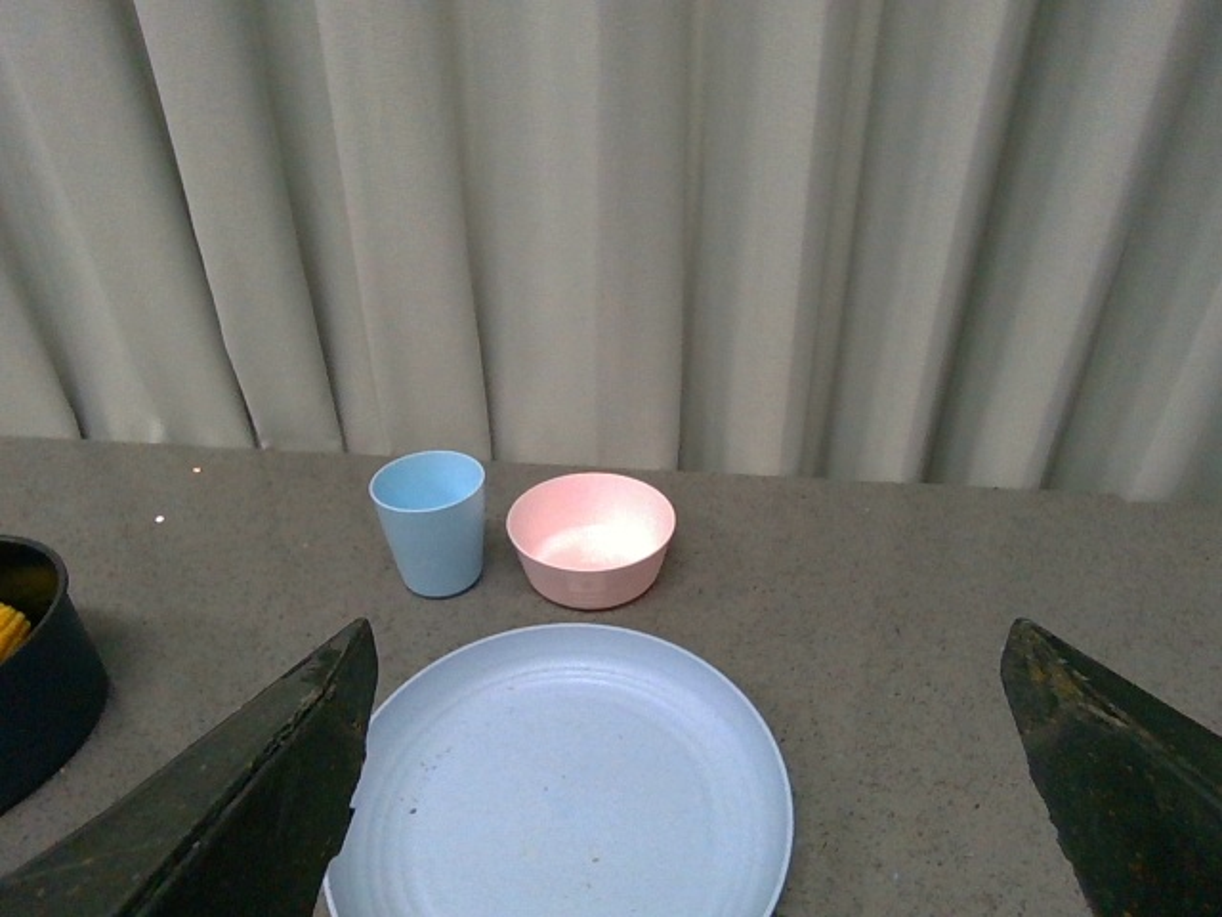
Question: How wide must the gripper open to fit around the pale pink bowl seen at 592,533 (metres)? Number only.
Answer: 0.113

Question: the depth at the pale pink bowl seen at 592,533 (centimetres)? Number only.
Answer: 58.8

